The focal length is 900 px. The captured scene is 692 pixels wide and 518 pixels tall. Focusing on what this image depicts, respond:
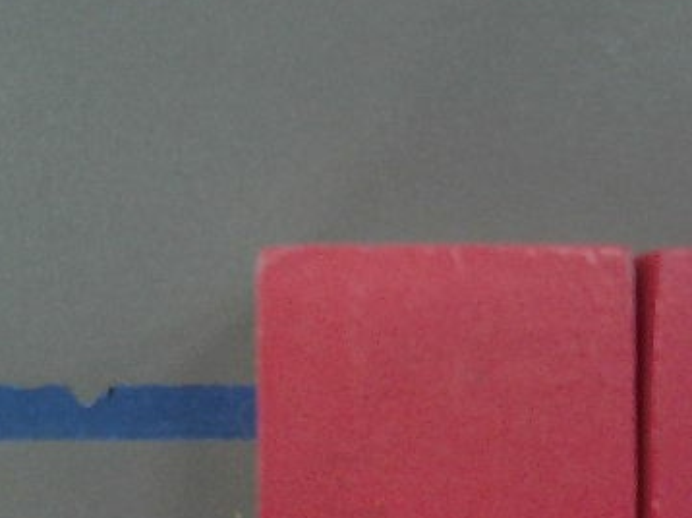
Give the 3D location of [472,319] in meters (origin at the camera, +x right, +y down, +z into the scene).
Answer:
(0.017, 0.008, 0.118)

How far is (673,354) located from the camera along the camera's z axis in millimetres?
117

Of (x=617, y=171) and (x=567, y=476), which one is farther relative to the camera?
(x=617, y=171)

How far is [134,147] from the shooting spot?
0.169 metres

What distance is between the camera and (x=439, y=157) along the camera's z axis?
0.554 ft

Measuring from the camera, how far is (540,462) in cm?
11.6

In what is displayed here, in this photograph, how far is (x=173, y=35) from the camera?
0.170 meters

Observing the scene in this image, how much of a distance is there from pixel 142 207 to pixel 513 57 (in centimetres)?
7.4

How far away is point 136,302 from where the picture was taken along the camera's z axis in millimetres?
166

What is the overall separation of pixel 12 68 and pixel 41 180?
0.82 inches

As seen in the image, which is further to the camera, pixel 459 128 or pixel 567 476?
pixel 459 128

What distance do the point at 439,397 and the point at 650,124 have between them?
0.082 m

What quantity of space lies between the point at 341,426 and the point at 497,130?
76mm

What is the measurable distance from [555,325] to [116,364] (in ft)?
0.279

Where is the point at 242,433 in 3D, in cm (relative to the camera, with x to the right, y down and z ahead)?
(-1.9, 3.2, 16.5)

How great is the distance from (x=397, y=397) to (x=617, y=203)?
7.4 cm

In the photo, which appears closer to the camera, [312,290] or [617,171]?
[312,290]

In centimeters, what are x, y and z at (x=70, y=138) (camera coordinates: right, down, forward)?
(-5.0, -2.2, 16.9)

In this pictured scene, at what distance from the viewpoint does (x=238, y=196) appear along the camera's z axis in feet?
0.551

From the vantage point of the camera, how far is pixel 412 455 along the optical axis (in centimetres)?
11.6

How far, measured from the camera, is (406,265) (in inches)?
4.67
